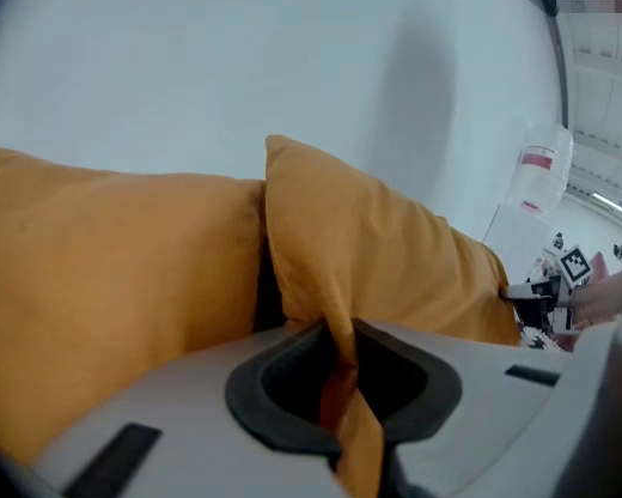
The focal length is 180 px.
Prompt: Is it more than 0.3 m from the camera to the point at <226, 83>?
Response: No.

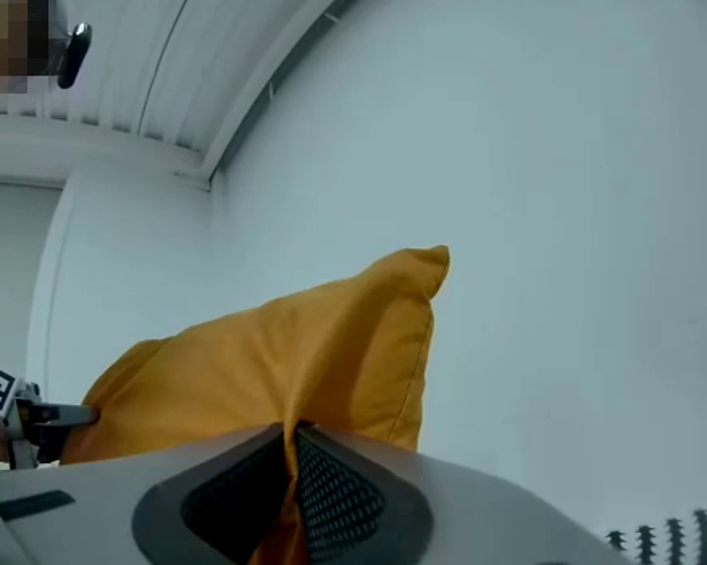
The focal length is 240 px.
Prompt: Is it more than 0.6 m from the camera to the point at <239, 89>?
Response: Yes.

